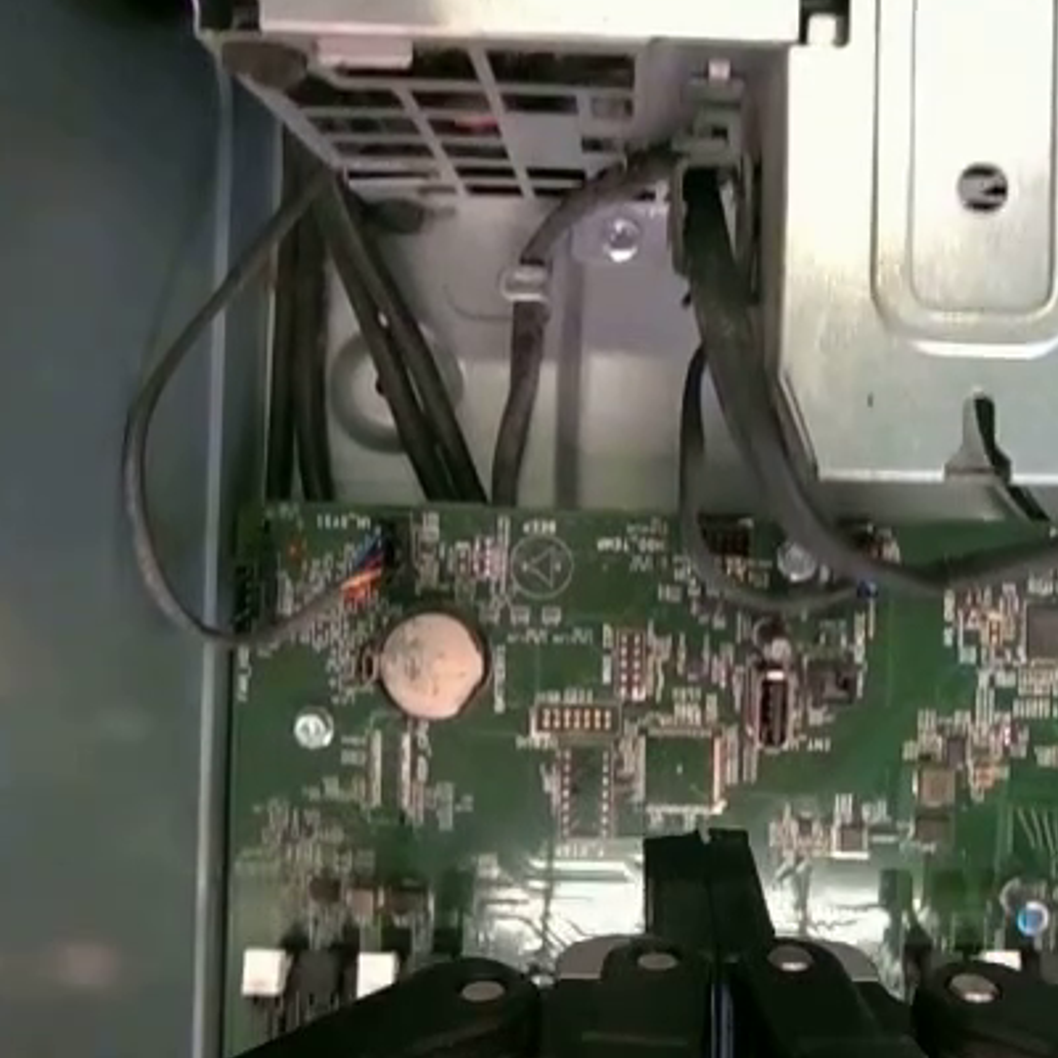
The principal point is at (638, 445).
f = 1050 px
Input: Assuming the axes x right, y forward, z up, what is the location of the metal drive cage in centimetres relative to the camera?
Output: (4.1, 12.7, 3.0)
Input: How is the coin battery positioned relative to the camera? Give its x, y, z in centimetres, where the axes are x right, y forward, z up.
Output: (-4.1, 20.0, -4.2)
